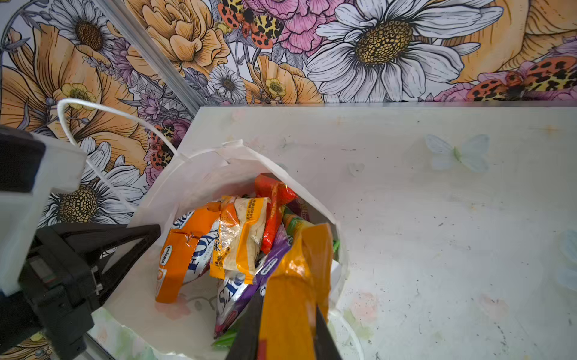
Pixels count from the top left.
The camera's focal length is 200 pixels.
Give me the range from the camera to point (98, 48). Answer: 20.3 inches
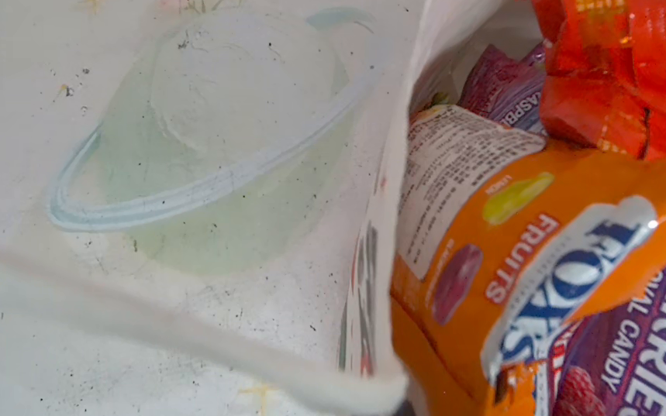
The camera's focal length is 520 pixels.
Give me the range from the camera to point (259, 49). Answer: 15.9 inches
